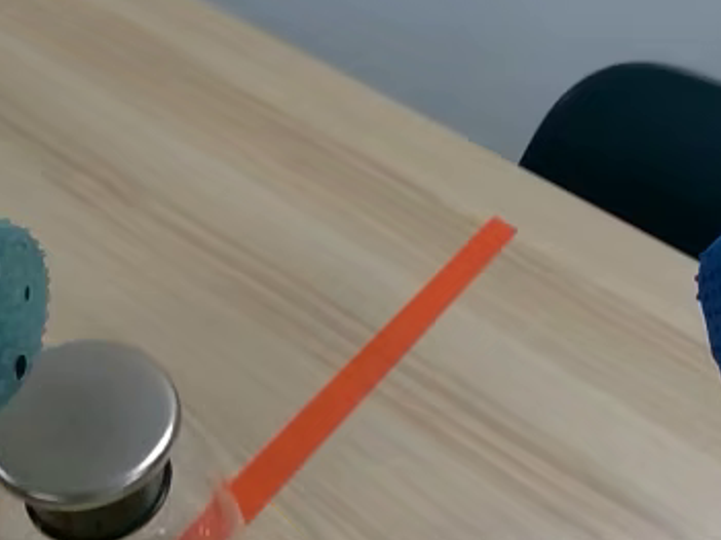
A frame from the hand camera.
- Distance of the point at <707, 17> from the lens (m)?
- 1.121 meters.
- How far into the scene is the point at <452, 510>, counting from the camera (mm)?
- 375 millimeters.
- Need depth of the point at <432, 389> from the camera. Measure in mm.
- 422 millimeters.
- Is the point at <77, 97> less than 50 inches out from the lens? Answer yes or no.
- Yes.
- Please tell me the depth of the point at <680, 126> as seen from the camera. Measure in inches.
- 21.5 inches.
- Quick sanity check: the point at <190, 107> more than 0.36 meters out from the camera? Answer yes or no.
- Yes.
